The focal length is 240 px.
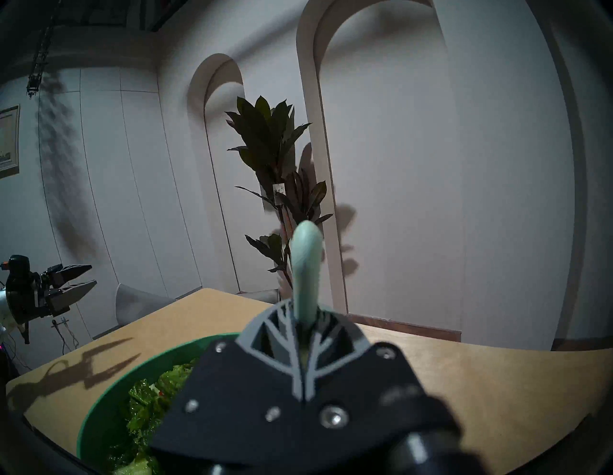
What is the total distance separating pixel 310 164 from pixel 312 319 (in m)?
1.410

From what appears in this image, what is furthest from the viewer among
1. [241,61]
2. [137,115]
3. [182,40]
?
[137,115]

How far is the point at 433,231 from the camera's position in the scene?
1.297m

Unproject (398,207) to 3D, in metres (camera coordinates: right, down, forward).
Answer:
(0.572, -0.185, 1.380)

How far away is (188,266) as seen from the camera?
2536mm

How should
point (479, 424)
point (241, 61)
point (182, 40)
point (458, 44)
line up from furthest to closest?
1. point (182, 40)
2. point (241, 61)
3. point (458, 44)
4. point (479, 424)

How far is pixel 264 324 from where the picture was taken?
0.095 meters

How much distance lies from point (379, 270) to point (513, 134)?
3.477 feet

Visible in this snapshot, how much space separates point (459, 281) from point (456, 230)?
1.006 feet

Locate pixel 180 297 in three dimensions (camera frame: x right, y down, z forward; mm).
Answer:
(-1347, 649, 2451)

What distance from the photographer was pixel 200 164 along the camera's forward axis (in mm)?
2166

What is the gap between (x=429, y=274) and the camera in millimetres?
1366

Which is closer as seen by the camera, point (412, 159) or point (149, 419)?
point (149, 419)

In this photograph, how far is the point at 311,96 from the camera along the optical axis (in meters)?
1.389

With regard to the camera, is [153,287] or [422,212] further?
[153,287]

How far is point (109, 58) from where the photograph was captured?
166.9 centimetres

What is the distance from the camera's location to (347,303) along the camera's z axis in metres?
1.776

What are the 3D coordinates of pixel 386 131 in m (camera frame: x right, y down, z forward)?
(0.483, -0.620, 1.302)

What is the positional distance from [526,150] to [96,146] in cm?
296.6

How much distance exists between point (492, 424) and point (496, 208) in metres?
1.077

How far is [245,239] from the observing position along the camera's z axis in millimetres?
2267

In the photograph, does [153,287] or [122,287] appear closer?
[122,287]

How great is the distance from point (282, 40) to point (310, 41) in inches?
7.60
